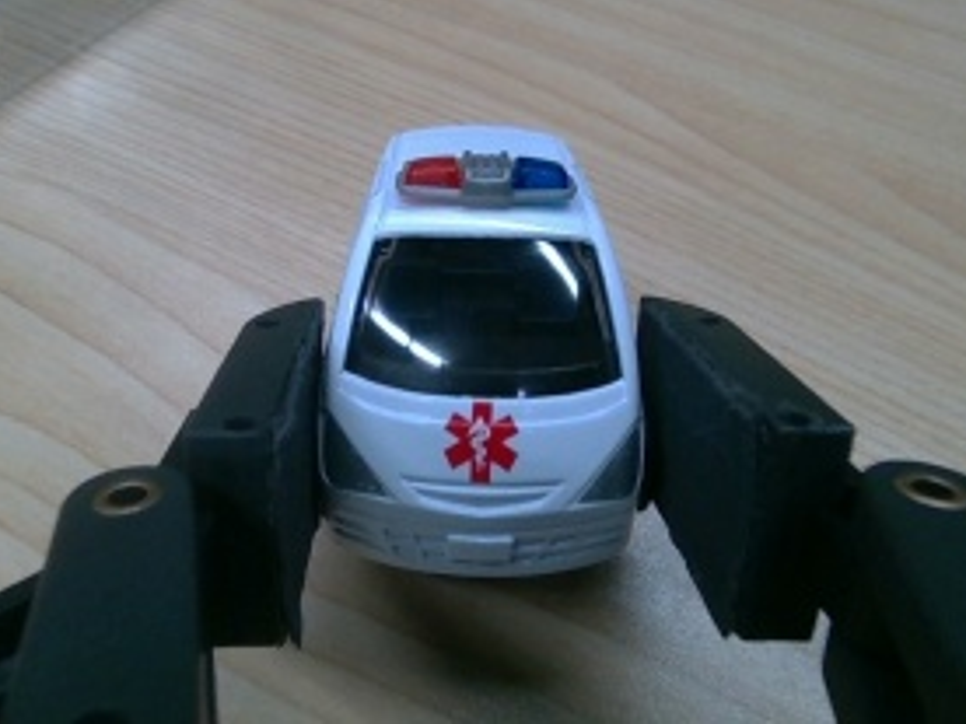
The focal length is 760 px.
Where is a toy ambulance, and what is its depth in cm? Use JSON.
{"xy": [481, 375], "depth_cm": 8.2}
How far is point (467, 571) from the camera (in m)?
0.079
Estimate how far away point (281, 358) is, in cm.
8.2
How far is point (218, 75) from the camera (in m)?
0.183
